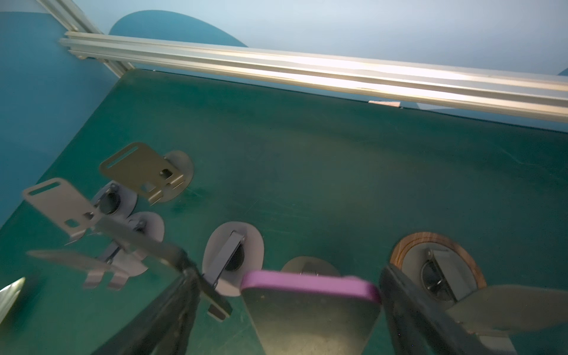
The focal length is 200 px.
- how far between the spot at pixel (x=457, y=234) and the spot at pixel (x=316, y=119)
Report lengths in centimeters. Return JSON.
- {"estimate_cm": 23.5}
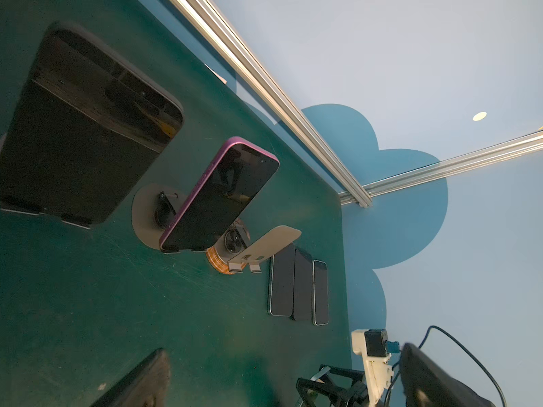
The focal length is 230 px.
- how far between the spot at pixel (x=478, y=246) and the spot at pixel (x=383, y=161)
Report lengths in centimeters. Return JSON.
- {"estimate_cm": 32.4}
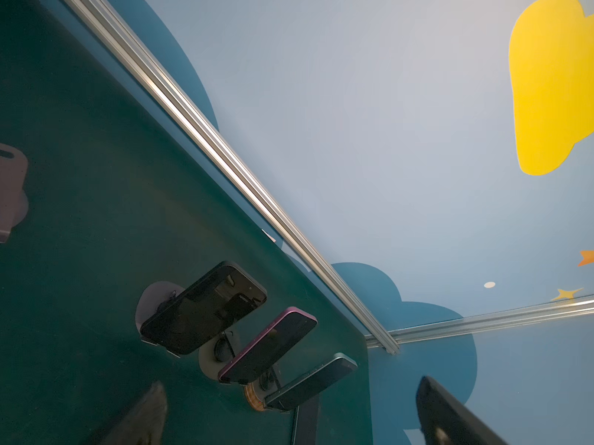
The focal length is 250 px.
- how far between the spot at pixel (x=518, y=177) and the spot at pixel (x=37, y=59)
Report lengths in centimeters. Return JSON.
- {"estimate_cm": 74.2}
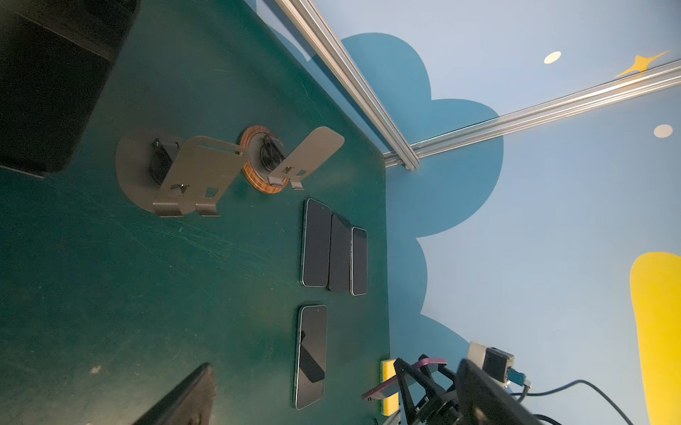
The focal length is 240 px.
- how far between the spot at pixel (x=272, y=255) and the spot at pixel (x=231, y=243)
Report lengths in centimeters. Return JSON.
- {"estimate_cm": 6.8}
